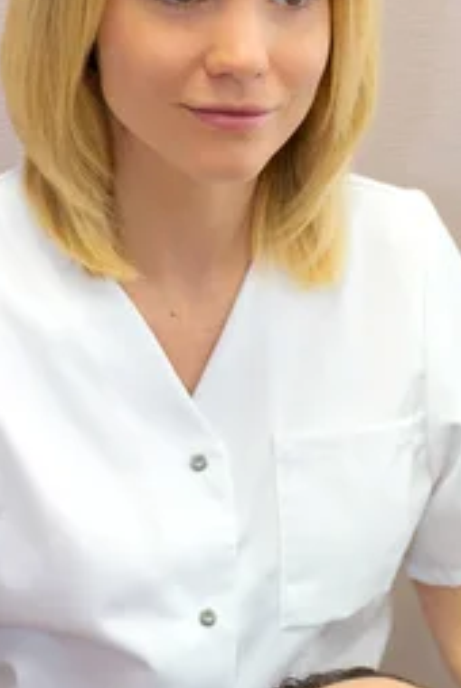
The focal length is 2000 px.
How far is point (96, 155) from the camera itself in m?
1.55

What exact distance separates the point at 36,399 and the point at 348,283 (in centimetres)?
29

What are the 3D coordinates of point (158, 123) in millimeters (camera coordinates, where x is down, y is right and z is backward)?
(-159, -51, -1471)

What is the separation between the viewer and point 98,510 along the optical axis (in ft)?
5.06

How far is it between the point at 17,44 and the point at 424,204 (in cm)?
41

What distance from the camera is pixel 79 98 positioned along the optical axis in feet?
4.98

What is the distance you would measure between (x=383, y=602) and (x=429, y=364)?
231 millimetres

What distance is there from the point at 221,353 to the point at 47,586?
0.23 meters

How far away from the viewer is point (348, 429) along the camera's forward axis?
1645 millimetres

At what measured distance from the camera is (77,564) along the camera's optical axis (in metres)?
1.54

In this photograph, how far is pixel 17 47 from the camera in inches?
59.0

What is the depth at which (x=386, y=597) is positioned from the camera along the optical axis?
5.79 feet

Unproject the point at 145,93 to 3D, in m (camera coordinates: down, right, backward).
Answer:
(-0.18, -0.06, -1.46)

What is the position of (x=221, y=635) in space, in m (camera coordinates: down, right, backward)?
(0.23, -0.01, -1.60)

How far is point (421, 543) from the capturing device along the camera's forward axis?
1.74m

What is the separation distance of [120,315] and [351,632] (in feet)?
1.23

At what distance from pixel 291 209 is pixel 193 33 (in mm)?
222

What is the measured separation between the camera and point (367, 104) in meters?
1.60
